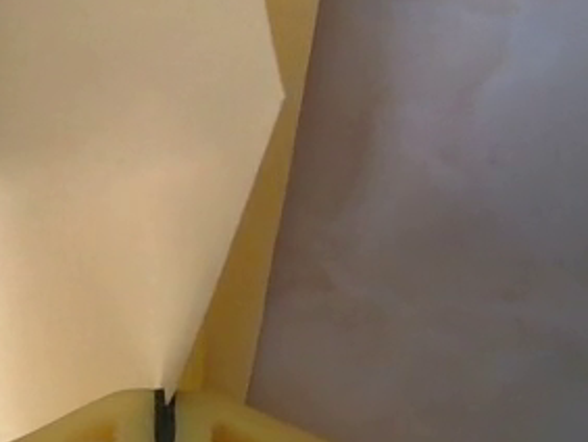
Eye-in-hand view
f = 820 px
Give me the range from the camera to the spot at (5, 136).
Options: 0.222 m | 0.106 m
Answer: 0.106 m
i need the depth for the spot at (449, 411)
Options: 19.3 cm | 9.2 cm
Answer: 9.2 cm
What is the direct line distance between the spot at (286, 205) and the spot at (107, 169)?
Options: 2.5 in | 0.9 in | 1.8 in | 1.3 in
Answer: 0.9 in
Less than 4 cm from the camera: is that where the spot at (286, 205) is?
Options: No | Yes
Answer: No
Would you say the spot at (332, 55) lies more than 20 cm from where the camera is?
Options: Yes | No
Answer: No
